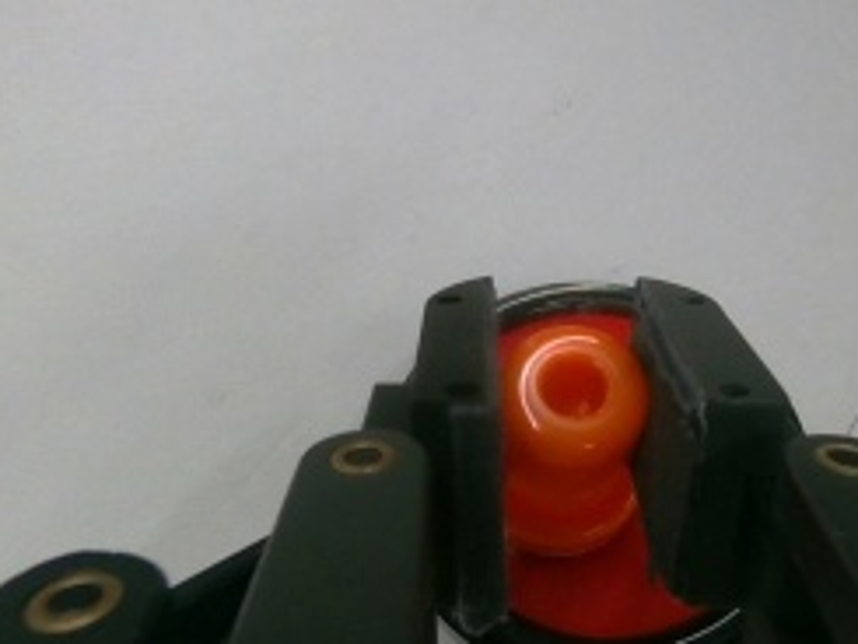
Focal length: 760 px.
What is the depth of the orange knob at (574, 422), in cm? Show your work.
Real size ≈ 3.0 cm
Opposite edges: (574, 327), (574, 551)
Size in pixels = 551 - 327 = 224 px
Depth = focal length * real size / size in pixels = 760 * 3.0 / 224 = 10.2 cm
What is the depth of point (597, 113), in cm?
16.9
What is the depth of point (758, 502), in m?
0.079
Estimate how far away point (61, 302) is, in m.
0.142
